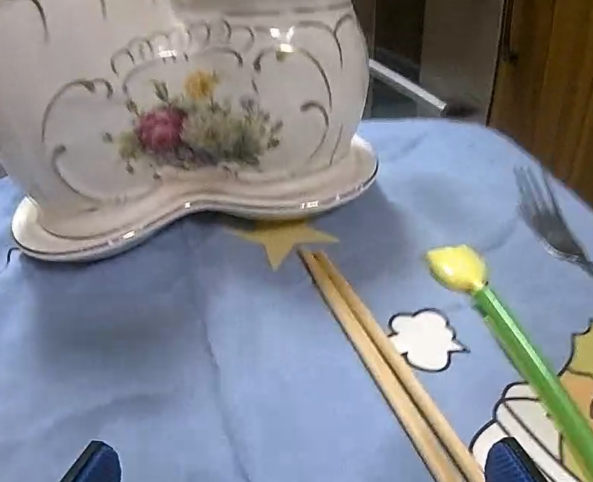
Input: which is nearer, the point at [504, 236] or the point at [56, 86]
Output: the point at [56, 86]
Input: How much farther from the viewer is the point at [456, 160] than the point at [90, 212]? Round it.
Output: 9 cm
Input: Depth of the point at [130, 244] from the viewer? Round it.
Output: 19 cm
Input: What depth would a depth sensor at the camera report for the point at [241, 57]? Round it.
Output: 16 cm
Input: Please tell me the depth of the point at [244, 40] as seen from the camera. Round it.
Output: 16 cm
